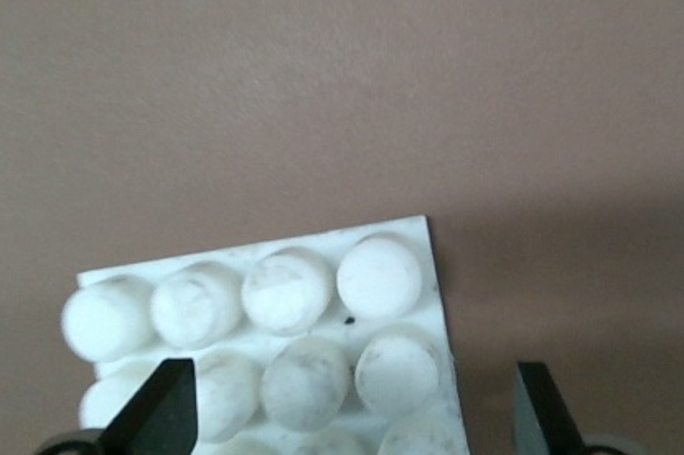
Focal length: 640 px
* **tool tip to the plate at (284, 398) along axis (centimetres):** 3.5
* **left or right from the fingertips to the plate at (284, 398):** left
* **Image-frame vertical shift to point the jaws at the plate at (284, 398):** down
